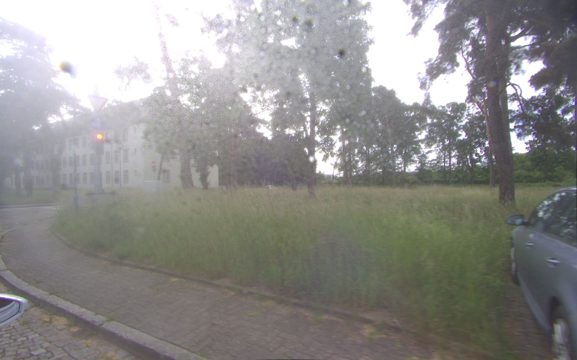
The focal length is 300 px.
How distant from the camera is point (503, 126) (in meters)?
10.3

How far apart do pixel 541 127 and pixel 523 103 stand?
46.9 inches

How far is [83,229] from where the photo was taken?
24.7 ft

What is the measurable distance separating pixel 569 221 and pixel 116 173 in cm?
6094

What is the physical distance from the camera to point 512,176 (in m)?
10.3

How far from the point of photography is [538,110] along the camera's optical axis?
31.2ft

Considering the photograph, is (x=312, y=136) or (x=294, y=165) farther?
(x=294, y=165)

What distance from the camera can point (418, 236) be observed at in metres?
4.62

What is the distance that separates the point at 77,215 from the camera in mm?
9053

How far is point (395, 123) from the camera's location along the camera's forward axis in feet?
157

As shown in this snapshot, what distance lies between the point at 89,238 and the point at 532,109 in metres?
13.0

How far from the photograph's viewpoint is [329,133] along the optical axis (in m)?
21.0

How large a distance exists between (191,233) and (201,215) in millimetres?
731

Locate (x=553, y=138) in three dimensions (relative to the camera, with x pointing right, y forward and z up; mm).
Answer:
(6989, 7786, 1194)

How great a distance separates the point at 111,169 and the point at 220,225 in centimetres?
5821

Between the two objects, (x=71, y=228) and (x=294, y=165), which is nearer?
(x=71, y=228)

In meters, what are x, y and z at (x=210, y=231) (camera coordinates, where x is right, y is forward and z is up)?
(-1.34, 5.02, -0.75)

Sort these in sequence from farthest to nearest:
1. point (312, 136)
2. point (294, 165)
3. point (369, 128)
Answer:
point (369, 128) → point (294, 165) → point (312, 136)

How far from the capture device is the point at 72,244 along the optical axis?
23.1ft

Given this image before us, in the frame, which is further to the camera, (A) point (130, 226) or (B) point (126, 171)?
(B) point (126, 171)

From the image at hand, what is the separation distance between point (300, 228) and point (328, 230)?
0.46 m

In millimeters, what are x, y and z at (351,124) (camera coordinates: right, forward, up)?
(4179, 19592, 3931)

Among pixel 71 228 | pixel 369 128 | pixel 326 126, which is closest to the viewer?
pixel 71 228
